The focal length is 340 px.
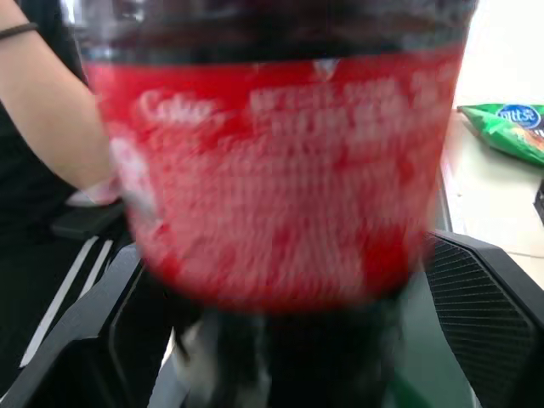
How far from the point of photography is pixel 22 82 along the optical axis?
0.30 meters

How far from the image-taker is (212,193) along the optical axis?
0.198ft

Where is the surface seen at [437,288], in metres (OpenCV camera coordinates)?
(0.042, 0.021, 0.085)

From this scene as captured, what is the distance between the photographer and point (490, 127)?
0.36 m

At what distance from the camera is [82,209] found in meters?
0.47

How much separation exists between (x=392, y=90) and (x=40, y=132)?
1.227ft

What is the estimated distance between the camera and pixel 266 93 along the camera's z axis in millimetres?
53

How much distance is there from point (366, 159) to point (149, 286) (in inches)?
1.98

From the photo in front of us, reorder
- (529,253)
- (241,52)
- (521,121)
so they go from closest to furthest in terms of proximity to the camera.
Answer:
(241,52) → (529,253) → (521,121)

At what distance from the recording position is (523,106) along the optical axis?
420 mm

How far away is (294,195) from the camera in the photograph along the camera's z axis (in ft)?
0.20

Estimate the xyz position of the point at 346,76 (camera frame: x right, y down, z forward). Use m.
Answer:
(0.012, -0.021, 0.055)

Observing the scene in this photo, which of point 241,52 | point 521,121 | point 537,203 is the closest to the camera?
point 241,52

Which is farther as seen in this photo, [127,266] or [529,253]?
[529,253]

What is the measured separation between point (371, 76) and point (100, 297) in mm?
63

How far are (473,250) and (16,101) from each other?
37.8 centimetres

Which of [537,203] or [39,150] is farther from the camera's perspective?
[39,150]

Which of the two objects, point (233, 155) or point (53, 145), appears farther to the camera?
point (53, 145)

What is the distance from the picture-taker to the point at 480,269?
69 mm

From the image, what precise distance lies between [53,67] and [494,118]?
18.25 inches

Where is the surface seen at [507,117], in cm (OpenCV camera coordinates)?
(29.2, -11.0, 41.1)

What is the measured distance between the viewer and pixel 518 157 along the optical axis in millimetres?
338
